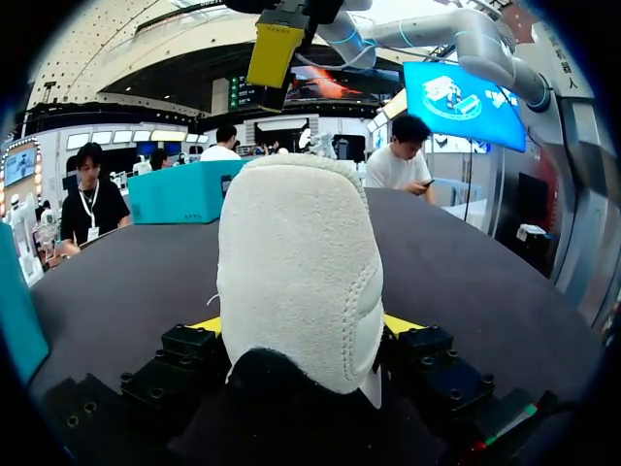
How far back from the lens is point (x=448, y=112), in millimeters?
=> About 1070mm.
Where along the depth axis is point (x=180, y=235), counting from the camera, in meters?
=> The camera is 0.354m from point (x=180, y=235).
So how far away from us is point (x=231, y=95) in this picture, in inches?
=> Maybe 216.7in.
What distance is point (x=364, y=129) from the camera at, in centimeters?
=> Maybe 606.3cm.
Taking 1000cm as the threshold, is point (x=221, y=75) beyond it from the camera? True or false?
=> false
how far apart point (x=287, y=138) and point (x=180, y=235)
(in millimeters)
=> They're about 6910mm apart.
